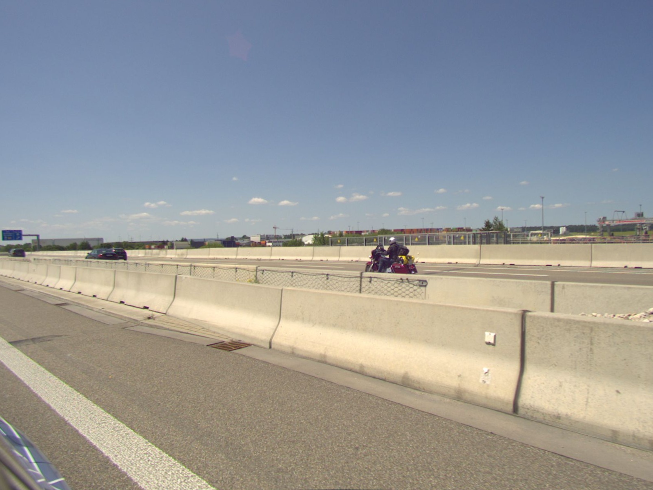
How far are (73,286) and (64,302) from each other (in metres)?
1.98

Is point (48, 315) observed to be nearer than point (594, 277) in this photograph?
Yes

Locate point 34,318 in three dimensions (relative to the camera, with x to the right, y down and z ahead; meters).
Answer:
(-6.49, 1.58, 9.40)

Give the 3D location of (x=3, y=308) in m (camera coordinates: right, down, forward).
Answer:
(-8.49, 1.62, 11.17)

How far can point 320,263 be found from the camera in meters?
34.7

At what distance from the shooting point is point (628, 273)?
18.8 metres

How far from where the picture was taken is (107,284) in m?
11.3

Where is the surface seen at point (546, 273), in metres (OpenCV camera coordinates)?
(10.52, 1.34, 18.97)

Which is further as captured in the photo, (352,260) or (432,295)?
(352,260)

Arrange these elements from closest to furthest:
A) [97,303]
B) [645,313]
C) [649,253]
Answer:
[645,313], [97,303], [649,253]

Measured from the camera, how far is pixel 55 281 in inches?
596

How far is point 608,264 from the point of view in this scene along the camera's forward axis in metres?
19.8

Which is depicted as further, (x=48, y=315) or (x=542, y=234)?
(x=542, y=234)

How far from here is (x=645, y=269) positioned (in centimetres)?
1864

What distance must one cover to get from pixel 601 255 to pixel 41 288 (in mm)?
25096

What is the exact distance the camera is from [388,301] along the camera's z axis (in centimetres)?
743

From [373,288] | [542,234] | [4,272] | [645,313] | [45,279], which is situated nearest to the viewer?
[645,313]

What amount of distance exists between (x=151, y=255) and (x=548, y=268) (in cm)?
5718

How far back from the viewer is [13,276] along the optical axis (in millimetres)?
20720

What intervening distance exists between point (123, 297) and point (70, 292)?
14.3 feet

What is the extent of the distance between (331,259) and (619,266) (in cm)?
2008

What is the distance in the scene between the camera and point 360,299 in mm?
7790

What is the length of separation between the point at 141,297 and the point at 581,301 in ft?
28.9
